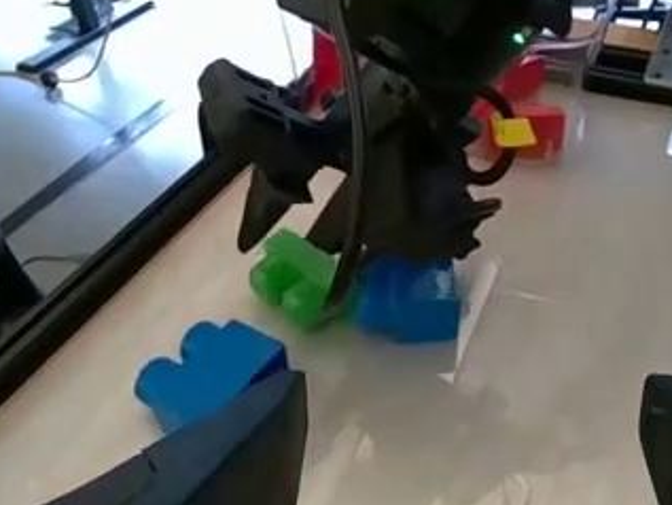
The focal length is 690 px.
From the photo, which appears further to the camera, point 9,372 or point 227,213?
point 227,213

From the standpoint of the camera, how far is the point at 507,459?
33.8 cm

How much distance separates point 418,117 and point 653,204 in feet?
0.823

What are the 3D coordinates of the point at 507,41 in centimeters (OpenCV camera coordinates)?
(8.1, -9.8, 32.0)

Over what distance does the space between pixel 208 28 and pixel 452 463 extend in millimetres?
2935

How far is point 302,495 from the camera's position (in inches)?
13.12

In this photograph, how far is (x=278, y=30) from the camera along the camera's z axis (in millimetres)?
2966

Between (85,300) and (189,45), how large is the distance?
2.639 m

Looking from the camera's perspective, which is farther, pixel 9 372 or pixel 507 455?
pixel 9 372

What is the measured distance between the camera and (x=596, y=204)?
0.496m

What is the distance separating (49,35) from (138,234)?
284.7cm

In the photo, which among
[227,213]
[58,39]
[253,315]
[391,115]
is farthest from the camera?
[58,39]

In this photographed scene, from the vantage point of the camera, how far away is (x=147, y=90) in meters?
2.604

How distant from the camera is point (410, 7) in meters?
0.283

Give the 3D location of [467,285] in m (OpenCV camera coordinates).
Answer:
(0.086, 0.022, 0.440)

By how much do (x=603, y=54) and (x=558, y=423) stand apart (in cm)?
43.5

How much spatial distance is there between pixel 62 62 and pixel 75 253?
1.252 m

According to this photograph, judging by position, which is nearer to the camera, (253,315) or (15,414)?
(15,414)

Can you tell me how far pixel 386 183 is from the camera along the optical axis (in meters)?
0.338

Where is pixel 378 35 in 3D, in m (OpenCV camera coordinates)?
(0.019, -0.091, 0.292)

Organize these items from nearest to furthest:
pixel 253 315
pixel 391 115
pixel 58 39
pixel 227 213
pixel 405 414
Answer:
1. pixel 391 115
2. pixel 405 414
3. pixel 253 315
4. pixel 227 213
5. pixel 58 39

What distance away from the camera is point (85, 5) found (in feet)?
9.614

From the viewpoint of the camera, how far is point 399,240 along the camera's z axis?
1.129 ft
